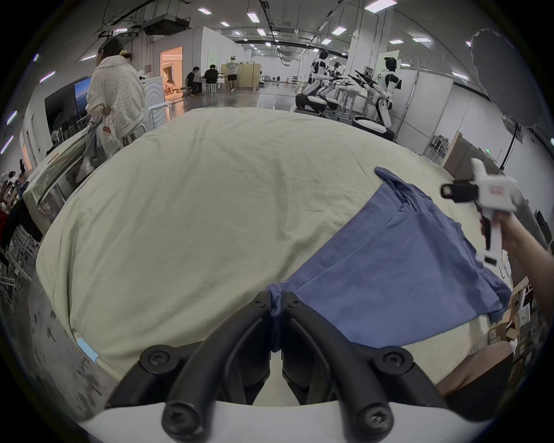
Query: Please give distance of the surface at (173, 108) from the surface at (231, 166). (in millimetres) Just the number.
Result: 4831
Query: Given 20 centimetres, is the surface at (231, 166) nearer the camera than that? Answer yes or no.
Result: No
